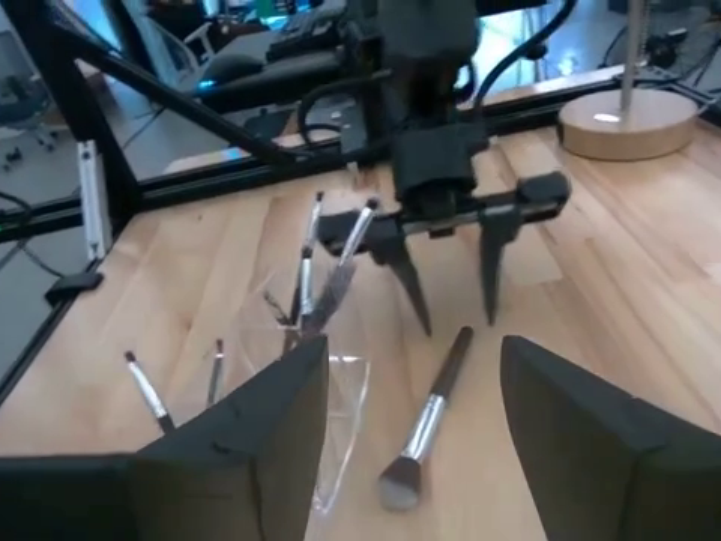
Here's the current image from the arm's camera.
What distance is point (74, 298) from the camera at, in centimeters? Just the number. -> 51.5
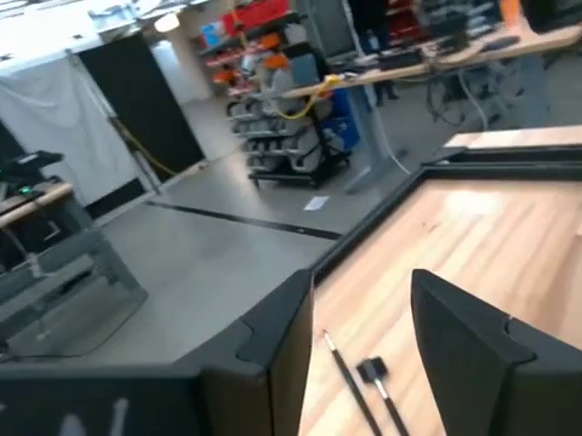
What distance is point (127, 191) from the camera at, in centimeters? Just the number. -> 460.2
